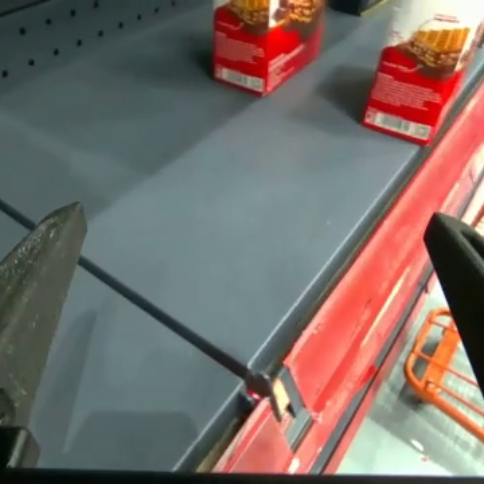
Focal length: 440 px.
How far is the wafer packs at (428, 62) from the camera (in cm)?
26.9
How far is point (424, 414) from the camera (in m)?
1.032
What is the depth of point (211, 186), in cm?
25.4
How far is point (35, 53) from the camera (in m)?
0.334
